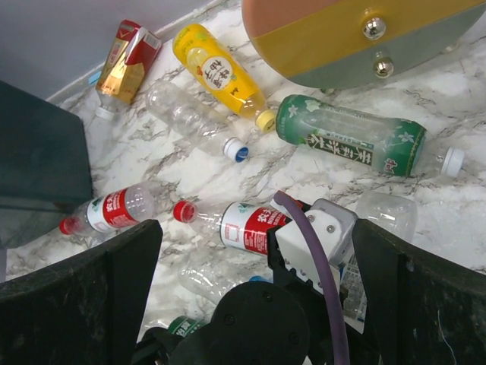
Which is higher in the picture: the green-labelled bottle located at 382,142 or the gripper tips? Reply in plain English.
The green-labelled bottle located at 382,142 is higher in the picture.
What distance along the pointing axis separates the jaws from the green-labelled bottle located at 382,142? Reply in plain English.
Only counting the approach direction, the green-labelled bottle located at 382,142 is forward of the fingertip plane by 182 mm.
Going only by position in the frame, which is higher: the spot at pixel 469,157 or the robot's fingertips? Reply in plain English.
The spot at pixel 469,157 is higher in the frame.
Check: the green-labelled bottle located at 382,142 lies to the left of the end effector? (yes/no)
No.
